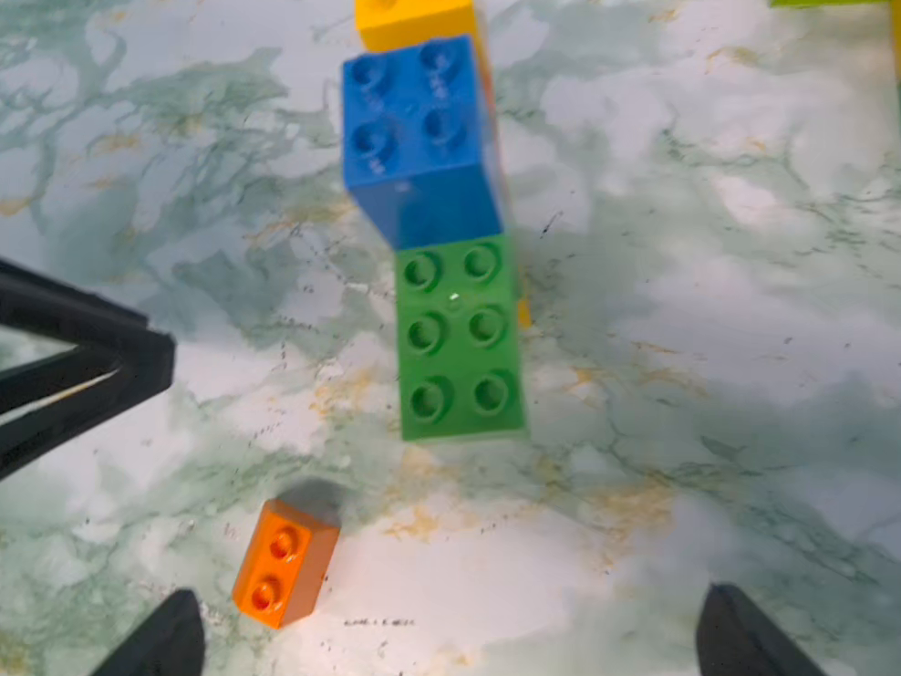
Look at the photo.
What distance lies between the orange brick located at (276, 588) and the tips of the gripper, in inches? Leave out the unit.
5.5
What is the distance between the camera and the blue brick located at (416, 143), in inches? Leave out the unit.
5.3
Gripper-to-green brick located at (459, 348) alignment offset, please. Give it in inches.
0.2 to the right / 0.1 up
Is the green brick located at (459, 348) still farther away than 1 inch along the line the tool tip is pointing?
Yes.
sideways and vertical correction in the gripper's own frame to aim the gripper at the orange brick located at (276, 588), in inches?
2.2 to the left / 3.9 down
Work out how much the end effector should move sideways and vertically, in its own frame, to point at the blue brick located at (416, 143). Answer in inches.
0.2 to the left / 2.0 up
